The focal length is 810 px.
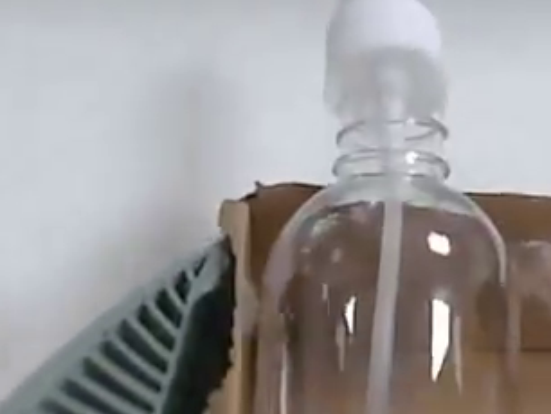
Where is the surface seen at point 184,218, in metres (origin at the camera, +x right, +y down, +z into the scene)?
(-0.024, 0.003, 0.219)

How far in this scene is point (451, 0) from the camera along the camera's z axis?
0.956 ft

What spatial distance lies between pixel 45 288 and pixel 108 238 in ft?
0.07

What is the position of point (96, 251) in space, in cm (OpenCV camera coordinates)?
(-4.6, 1.1, 21.1)

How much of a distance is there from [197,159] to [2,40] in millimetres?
84

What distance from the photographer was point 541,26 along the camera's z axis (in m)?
0.28

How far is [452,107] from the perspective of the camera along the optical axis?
0.25 m

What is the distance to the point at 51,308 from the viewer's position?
0.20 m

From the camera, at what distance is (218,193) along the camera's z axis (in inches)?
8.87

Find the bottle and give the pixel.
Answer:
(380, 312)

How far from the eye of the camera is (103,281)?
8.07 inches

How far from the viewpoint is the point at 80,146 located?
0.23 m

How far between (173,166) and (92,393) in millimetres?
134

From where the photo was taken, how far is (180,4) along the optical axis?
0.28 metres
